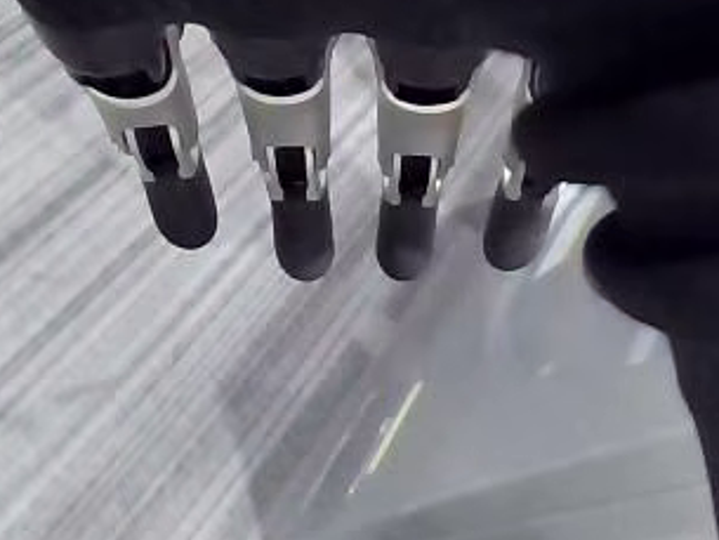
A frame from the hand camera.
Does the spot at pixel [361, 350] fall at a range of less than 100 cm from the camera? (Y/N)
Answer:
Y
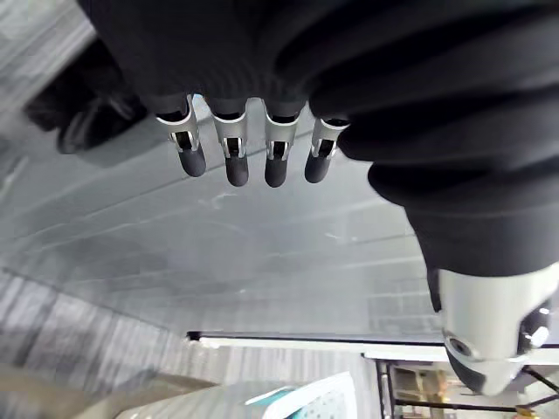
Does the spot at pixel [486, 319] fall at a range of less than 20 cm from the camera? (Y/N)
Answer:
Y
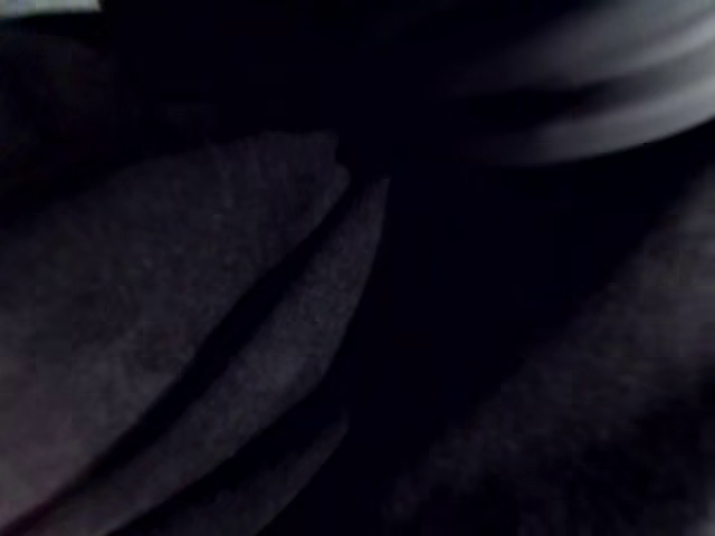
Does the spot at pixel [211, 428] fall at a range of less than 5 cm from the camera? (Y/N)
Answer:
N
